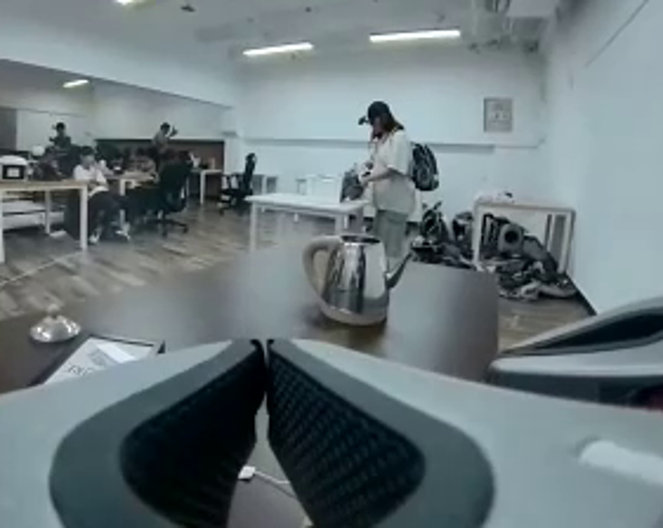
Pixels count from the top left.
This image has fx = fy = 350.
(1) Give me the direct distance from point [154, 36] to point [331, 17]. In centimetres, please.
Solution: 283.5 centimetres.
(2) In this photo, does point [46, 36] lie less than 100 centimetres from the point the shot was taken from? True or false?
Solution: False.
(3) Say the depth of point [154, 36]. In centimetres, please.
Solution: 426.4 centimetres.
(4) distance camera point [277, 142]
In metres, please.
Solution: 5.855 metres.
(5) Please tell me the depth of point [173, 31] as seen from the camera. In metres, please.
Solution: 4.541 metres.
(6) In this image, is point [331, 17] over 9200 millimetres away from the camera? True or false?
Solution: False.
